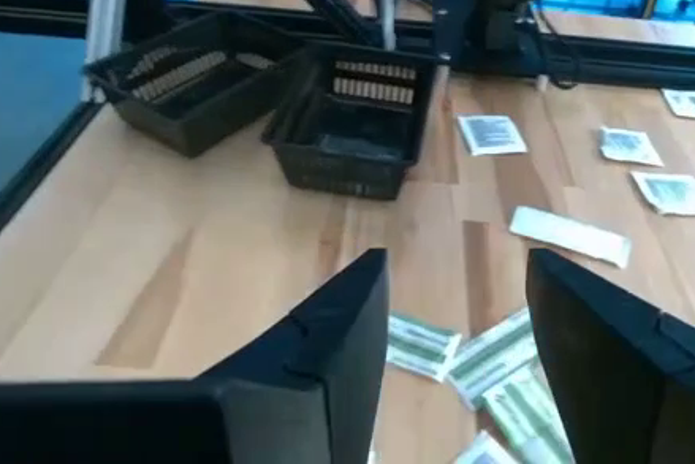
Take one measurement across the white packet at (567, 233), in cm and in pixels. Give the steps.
Physical span: about 9.0 cm
Edge pixels: (512, 216), (629, 253)
Span in the image = sqrt((629 - 512)^2 + (253 - 216)^2) = 123 px
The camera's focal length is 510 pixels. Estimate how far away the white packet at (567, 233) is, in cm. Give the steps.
Depth = focal length * physical span / span in the image = 510 * 9.0 / 123 = 37.3 cm
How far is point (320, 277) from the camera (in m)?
0.342
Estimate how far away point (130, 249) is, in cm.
34.5
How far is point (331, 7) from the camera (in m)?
0.517
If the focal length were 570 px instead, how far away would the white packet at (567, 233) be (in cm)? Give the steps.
Depth = focal length * physical span / span in the image = 570 * 9.0 / 123 = 41.7 cm
